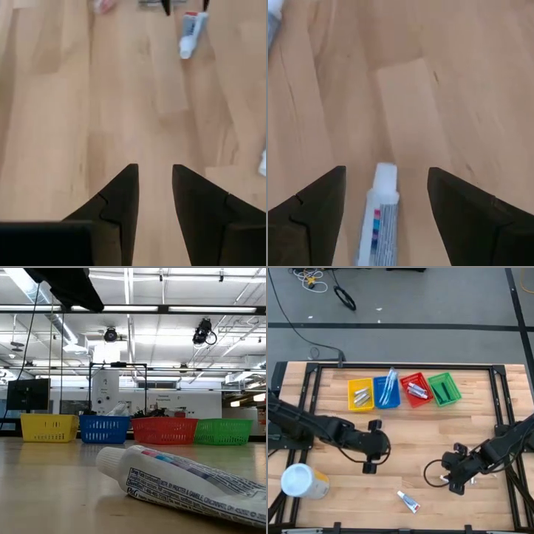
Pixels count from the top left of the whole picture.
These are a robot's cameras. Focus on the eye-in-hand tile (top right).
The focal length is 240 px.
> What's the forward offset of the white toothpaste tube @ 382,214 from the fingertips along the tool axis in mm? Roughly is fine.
44 mm
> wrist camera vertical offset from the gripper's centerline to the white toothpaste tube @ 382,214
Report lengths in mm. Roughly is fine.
57 mm down
